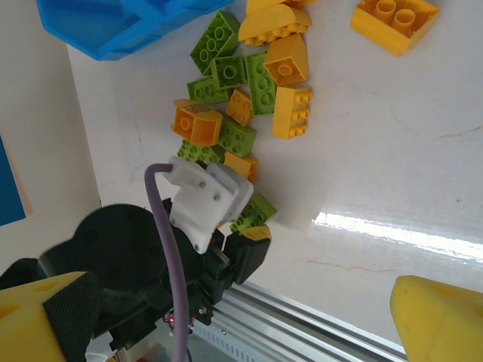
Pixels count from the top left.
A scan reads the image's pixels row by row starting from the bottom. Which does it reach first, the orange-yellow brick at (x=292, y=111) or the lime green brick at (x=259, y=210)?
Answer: the lime green brick
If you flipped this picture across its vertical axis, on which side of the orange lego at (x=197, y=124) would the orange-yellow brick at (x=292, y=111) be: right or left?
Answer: left
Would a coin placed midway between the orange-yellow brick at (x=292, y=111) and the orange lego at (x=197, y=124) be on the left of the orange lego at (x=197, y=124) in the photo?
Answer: no
